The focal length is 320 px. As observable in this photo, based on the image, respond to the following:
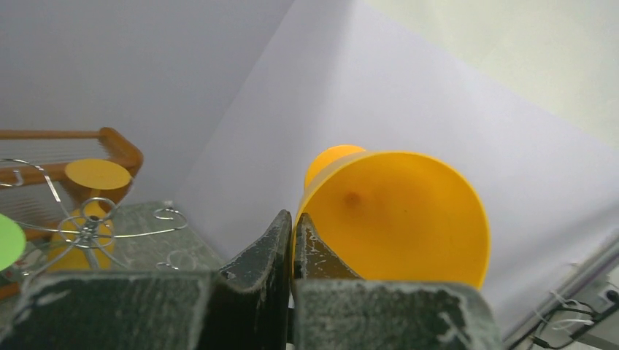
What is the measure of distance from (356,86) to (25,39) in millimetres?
692

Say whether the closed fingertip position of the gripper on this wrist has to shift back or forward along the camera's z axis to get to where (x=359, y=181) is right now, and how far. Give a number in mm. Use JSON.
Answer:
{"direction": "forward", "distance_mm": 37}

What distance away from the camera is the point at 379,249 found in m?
0.18

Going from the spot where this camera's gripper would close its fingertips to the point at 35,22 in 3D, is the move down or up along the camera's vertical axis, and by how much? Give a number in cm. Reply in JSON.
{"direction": "up", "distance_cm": 26.3}

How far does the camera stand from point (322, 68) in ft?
2.95

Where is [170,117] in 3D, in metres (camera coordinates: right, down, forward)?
(-0.374, -0.160, 0.848)

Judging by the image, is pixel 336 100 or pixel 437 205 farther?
pixel 336 100

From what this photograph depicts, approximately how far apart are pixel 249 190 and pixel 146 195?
325 mm

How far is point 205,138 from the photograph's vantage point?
102.6 centimetres

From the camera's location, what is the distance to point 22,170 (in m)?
0.40

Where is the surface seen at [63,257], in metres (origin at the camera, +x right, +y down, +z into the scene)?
(-0.273, 0.089, 0.347)

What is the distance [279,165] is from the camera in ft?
3.15

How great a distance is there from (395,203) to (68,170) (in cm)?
41.9

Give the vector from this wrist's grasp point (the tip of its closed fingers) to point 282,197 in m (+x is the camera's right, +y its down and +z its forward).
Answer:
(-0.073, 0.044, 0.813)

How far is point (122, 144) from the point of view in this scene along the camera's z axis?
0.60m

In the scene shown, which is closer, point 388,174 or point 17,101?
point 388,174

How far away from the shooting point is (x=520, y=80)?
0.75 m

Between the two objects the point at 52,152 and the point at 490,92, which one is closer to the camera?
the point at 52,152

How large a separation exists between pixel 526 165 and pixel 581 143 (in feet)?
0.38

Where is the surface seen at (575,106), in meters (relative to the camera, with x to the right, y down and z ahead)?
(0.614, -0.161, 0.716)

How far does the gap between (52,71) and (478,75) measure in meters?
0.90

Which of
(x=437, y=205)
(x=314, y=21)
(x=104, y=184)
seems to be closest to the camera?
(x=437, y=205)

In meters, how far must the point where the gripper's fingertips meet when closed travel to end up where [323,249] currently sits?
0.06

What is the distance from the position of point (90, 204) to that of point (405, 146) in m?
0.69

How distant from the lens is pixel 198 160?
42.11 inches

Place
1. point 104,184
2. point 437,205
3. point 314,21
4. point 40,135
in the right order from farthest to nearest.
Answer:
point 314,21 > point 40,135 > point 104,184 > point 437,205

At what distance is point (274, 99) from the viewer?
3.143 ft
